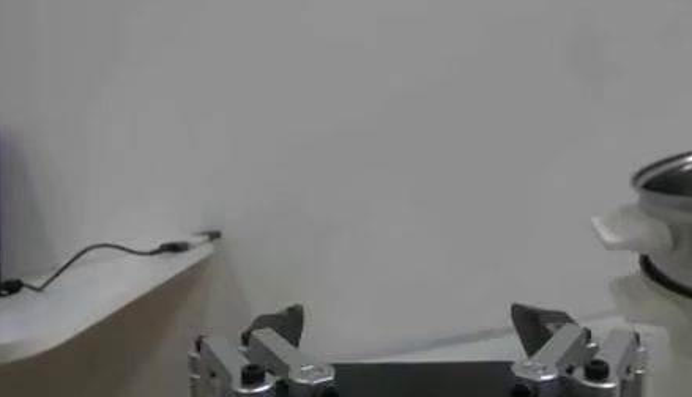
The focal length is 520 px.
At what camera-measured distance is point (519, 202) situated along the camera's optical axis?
666mm

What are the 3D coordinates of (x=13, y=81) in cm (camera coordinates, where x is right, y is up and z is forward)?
(-48.2, 17.1, 77.9)

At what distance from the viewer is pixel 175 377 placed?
799 millimetres

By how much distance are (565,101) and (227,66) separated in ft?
1.467

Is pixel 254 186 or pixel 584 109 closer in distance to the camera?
pixel 584 109

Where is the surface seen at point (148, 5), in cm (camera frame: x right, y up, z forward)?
(-26.8, 26.4, 72.1)

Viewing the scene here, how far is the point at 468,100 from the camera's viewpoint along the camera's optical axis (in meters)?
0.657

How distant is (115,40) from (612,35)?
0.661 meters

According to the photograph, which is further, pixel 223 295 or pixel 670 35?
pixel 223 295

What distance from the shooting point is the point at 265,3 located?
0.690 meters

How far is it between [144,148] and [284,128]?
210 mm

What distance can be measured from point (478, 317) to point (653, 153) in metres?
0.311

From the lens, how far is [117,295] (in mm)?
538

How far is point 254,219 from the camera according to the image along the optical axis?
739 millimetres

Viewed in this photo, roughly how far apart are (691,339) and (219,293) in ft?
1.954

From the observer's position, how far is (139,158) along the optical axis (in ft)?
2.489

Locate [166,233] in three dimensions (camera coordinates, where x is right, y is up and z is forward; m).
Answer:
(-0.259, -0.051, 0.768)

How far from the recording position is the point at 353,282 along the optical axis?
72.7cm

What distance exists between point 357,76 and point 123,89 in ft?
1.096

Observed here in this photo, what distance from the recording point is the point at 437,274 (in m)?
0.702

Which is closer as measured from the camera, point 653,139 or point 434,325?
point 653,139
